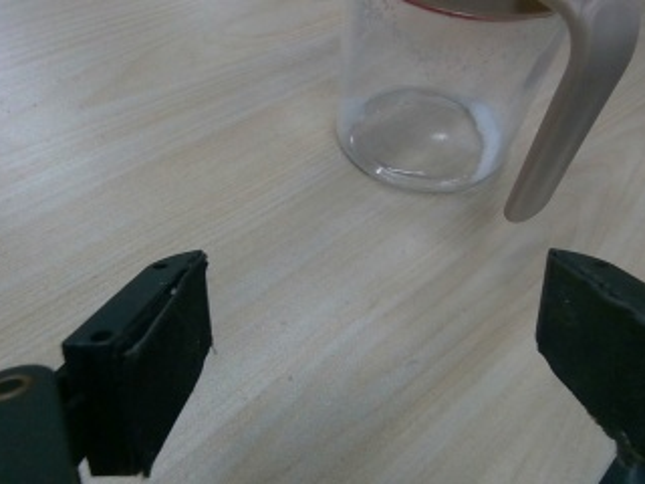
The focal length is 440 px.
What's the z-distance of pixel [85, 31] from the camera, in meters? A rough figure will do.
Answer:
I'd say 0.24 meters.
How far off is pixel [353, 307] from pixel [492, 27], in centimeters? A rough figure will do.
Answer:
Just about 10 centimeters.
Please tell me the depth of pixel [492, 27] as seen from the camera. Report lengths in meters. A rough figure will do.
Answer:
0.13 meters, roughly.
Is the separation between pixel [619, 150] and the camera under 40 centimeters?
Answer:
yep
